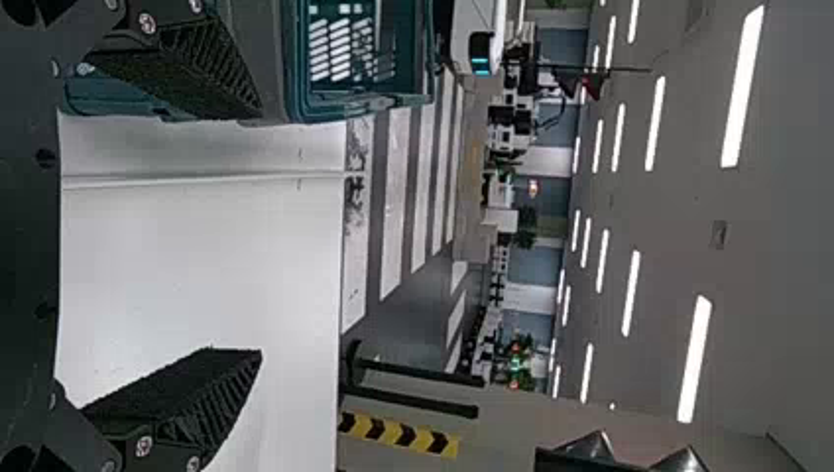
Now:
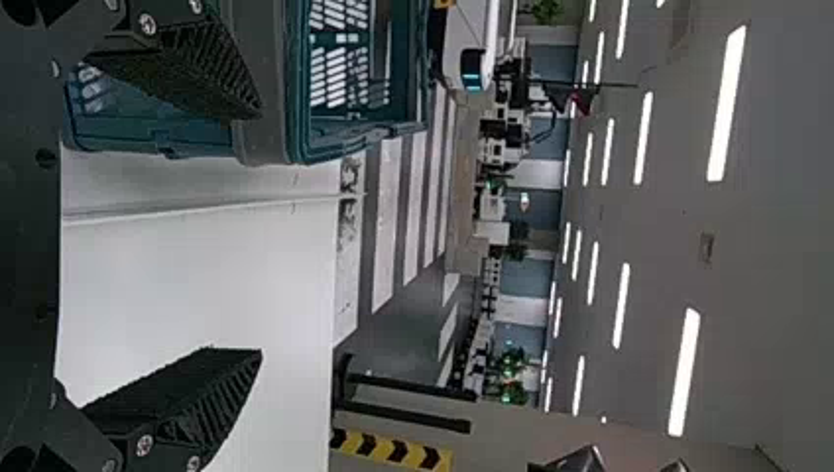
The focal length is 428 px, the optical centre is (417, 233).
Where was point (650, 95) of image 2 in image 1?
[662, 79]
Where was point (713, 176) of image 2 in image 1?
[727, 161]
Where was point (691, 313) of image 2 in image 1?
[702, 301]
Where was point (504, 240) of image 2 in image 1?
[512, 228]
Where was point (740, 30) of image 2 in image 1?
[758, 11]
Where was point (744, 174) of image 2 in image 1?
[759, 159]
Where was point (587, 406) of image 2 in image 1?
[595, 392]
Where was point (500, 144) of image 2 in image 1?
[509, 130]
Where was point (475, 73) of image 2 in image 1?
[483, 57]
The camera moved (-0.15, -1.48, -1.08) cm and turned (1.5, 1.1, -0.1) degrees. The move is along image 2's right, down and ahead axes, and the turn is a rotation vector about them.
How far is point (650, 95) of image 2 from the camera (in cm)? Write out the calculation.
In image 1: (662, 79)
Lens distortion: small
Corrected for the turn = (662, 79) rotated by (-1.5, -1.1, 0.1) degrees = (649, 94)
Parallax in x = 649 - 650 = -1 px, too small to triangulate
Depth by eye: about 580.2 cm
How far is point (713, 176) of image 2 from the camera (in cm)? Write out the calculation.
In image 1: (727, 161)
Lens distortion: small
Corrected for the turn = (727, 161) rotated by (-1.5, -1.1, 0.1) degrees = (714, 174)
Parallax in y = 174 - 176 = -2 px, too small to triangulate
Depth by eye: about 368.0 cm
